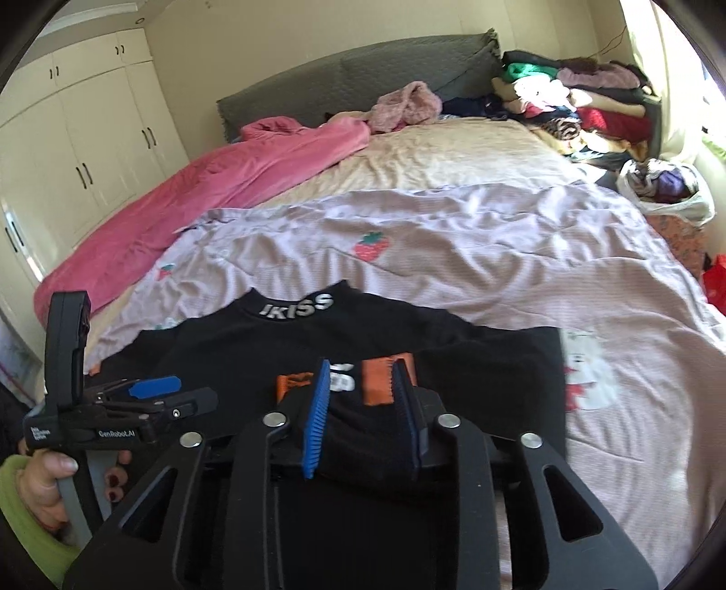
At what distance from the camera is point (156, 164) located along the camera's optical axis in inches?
74.14

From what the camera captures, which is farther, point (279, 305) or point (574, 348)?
point (279, 305)

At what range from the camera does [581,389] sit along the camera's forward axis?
173 millimetres

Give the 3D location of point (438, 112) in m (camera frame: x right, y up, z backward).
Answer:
(0.441, 1.050, -1.279)

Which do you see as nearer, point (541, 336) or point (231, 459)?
point (231, 459)

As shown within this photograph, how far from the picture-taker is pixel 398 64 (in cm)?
132.6

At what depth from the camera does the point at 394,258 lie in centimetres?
36.5

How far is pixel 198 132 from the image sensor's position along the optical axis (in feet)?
6.62

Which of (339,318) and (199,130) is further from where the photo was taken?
(199,130)

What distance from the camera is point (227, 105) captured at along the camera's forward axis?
1.68 metres

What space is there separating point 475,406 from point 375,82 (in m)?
1.95

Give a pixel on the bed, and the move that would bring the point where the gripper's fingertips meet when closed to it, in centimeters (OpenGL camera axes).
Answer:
(454, 150), offset (30.4, 51.7, -64.9)

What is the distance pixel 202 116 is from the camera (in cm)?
189.5

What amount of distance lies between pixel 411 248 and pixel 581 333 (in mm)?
239

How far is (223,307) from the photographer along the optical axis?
39.1 centimetres

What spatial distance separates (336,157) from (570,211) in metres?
0.81

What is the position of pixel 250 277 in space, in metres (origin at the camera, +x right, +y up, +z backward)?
(-0.177, 0.034, -0.426)

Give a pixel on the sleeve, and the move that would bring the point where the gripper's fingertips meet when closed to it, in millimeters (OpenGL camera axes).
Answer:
[377, 422], offset (12, -62, -76)

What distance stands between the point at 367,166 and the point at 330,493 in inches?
33.56
